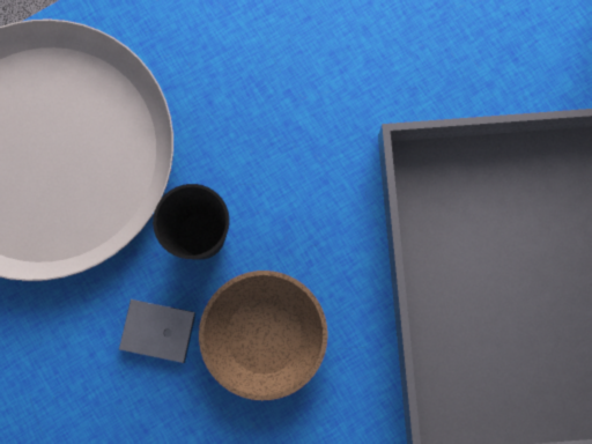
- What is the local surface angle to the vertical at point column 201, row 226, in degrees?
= 90
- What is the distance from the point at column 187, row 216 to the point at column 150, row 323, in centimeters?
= 10.5
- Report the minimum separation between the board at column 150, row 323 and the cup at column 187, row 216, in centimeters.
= 4.8
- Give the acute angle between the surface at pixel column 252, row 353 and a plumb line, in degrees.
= 90
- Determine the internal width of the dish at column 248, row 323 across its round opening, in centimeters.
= 10.7
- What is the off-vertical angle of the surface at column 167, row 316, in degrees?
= 90
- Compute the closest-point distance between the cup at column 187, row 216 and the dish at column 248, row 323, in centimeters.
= 2.8
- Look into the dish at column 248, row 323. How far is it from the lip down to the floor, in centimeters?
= 2.8
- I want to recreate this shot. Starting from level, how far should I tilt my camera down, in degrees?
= 80
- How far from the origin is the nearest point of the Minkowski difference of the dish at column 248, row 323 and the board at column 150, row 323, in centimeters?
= 1.8
